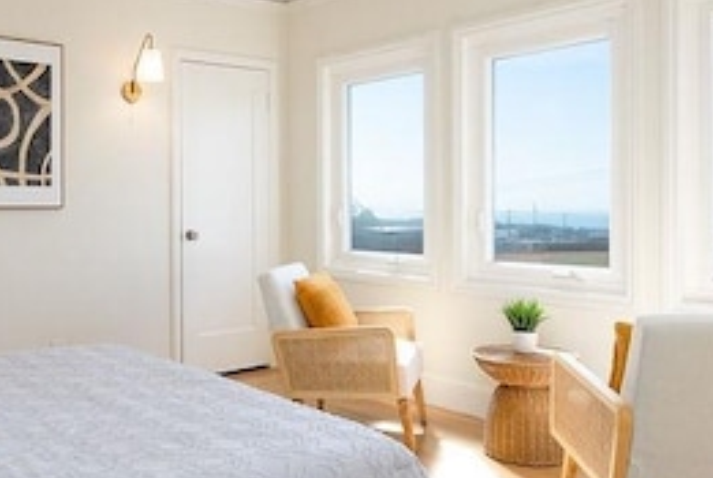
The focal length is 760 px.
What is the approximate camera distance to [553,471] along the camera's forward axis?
3603 mm

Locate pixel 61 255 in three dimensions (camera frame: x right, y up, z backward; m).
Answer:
(-1.76, -0.10, -4.24)

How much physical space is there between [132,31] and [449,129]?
203 centimetres

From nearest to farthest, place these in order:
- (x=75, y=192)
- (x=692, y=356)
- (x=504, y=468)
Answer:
(x=692, y=356) < (x=504, y=468) < (x=75, y=192)

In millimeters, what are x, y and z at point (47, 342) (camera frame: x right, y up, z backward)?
(-1807, -606, -4173)

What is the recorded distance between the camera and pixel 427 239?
4690mm

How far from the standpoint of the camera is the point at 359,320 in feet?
14.2

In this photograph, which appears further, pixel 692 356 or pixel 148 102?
pixel 148 102

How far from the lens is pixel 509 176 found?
4.42m

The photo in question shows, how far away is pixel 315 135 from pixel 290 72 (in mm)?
546

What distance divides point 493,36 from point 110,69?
2.25 m

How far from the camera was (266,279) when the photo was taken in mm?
3971

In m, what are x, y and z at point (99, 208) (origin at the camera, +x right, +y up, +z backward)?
(-1.58, 0.18, -4.42)

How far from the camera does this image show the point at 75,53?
4271 mm

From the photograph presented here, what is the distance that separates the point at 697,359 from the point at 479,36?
240 centimetres

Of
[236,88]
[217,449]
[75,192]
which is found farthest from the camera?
[236,88]

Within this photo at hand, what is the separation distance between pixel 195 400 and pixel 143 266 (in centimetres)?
258

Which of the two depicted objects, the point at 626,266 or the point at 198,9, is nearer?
the point at 626,266

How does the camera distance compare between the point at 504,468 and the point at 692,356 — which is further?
the point at 504,468

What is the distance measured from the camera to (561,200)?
166 inches

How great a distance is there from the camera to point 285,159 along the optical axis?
548 cm

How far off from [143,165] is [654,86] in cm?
285

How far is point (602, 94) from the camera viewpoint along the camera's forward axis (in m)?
4.05
